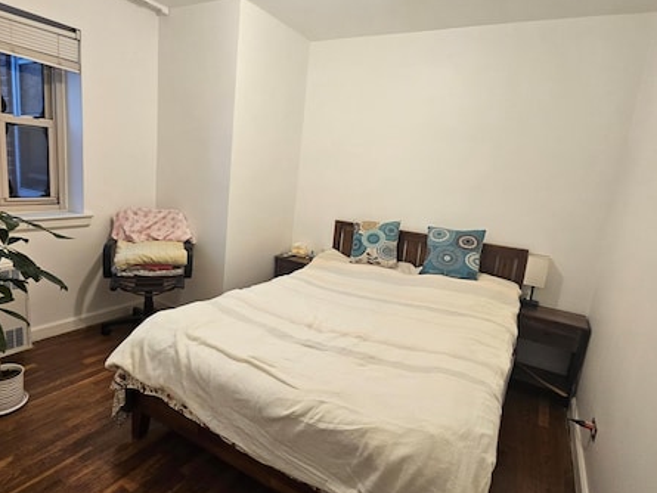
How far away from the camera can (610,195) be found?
8.52ft

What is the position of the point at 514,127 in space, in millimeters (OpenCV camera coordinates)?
(1324, -849, 2815)

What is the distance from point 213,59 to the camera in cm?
287

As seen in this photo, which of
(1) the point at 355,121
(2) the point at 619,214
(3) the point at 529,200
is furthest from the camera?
(1) the point at 355,121

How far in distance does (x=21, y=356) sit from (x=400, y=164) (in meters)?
3.02

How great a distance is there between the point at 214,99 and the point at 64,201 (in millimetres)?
1396

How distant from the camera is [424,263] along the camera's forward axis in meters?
2.96

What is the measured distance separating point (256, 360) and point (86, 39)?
102 inches

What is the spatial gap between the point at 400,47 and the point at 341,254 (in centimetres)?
173

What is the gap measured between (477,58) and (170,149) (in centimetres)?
249

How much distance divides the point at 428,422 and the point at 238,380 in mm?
669

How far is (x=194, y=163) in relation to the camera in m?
3.09

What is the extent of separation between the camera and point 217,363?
4.82 feet

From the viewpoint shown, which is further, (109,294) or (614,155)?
(109,294)

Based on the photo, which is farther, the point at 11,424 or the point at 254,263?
the point at 254,263

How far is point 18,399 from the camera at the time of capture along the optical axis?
1.94 m

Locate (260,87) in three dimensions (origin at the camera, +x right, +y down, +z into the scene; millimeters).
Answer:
(-535, -1239, 3009)

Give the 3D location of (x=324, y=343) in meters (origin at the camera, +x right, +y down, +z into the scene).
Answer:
(-0.02, 0.43, 1.70)

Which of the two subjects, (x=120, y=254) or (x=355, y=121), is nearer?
(x=120, y=254)

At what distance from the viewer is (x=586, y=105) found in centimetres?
262

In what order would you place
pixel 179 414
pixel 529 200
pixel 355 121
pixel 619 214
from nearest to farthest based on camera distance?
1. pixel 179 414
2. pixel 619 214
3. pixel 529 200
4. pixel 355 121

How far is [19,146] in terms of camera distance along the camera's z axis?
2.66 metres

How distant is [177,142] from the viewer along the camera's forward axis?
124 inches
